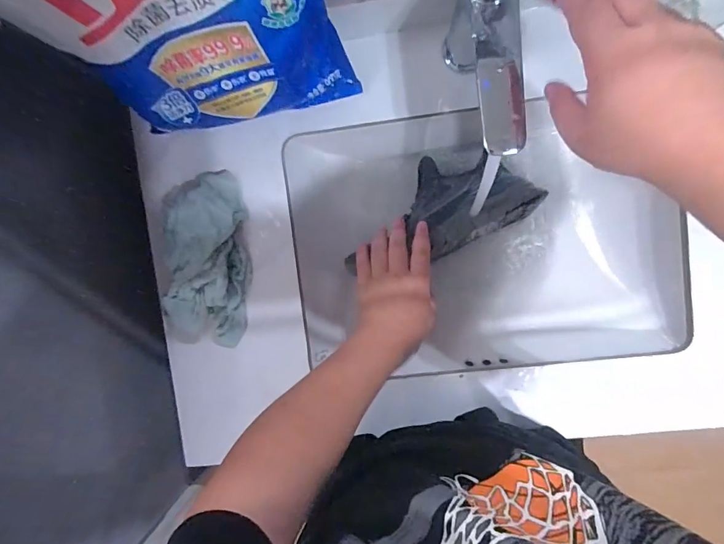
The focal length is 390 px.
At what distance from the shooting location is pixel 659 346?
1.504 ft

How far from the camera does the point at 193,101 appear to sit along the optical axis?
0.39m

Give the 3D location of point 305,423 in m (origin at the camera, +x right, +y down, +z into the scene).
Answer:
(-0.049, 0.130, 0.340)

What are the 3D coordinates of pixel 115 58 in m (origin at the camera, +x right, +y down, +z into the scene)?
(-0.205, -0.178, 0.327)

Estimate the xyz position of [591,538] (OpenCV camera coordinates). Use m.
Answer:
(0.131, 0.152, 0.225)

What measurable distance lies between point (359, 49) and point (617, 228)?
386 millimetres

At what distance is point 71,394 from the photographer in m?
0.42

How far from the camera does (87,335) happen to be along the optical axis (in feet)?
1.52

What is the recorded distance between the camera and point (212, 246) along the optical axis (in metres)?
0.42

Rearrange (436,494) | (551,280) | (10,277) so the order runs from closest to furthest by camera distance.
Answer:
(436,494), (10,277), (551,280)

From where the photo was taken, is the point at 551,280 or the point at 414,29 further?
the point at 551,280

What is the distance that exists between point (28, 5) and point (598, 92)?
0.39m

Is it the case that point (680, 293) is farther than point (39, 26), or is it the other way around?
point (680, 293)

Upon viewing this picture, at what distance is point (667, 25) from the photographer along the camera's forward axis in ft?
0.74

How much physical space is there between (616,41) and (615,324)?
37.1cm

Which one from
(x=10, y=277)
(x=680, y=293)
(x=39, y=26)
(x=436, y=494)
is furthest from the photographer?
(x=680, y=293)

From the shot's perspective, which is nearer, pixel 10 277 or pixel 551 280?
pixel 10 277

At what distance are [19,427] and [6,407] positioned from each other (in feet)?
0.08

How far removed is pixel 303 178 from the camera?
18.82 inches

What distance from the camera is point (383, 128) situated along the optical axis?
21.42 inches

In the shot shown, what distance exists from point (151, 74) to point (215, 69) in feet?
0.18

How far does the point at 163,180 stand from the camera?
454 millimetres

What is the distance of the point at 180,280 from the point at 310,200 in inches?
6.92
